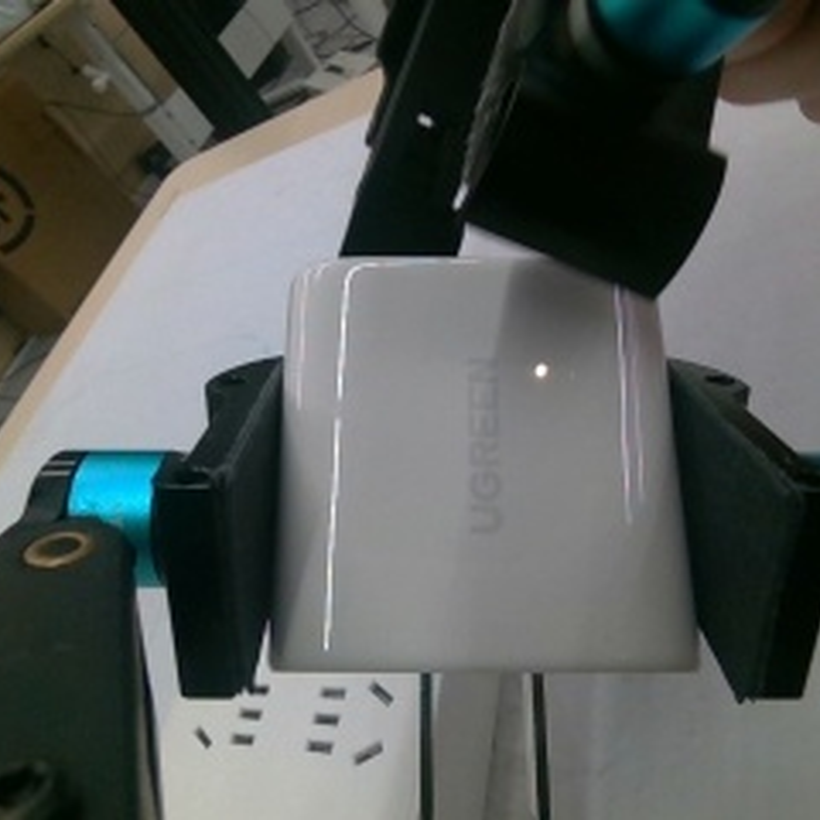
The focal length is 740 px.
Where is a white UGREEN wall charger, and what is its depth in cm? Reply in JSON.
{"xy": [480, 531], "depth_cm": 8.7}
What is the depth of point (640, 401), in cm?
9.3
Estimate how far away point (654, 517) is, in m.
0.087
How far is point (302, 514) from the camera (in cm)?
9.0
